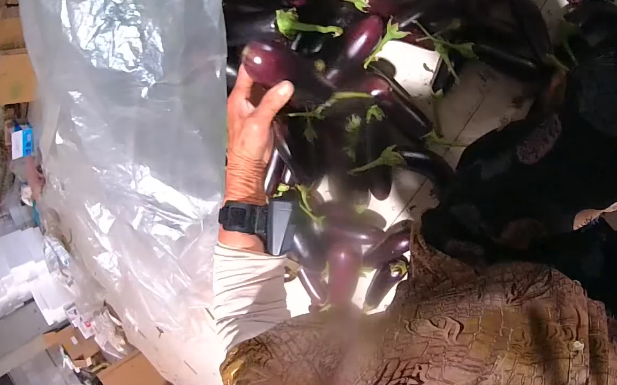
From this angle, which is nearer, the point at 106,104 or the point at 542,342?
the point at 542,342

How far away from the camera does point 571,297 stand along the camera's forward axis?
0.711ft

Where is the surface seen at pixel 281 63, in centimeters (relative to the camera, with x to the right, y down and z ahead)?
(-3.2, -14.4, 35.0)

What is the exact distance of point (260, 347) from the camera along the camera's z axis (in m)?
0.31

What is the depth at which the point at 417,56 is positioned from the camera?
0.60m

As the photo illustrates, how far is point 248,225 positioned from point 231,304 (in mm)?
98

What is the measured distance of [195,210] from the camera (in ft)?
1.82

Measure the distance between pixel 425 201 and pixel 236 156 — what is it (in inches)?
17.88

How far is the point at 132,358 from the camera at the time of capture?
79.26 inches

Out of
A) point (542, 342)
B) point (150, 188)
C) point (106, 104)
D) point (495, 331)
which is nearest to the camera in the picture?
point (542, 342)

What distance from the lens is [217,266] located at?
0.39m

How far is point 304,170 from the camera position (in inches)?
28.44

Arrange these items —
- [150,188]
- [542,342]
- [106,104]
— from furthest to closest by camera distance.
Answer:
[150,188], [106,104], [542,342]

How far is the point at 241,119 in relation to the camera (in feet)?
1.25

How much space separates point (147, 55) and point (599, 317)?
22.33 inches

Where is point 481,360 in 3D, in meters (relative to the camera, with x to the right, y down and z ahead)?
(0.129, 0.133, 0.204)

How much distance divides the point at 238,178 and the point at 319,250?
0.44m

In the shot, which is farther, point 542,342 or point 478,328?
point 478,328

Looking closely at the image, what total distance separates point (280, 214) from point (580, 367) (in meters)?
0.34

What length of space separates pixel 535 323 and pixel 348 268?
56.8cm

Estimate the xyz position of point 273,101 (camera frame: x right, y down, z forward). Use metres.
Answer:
(-0.040, -0.101, 0.359)

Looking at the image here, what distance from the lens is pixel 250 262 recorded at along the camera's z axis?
1.256ft
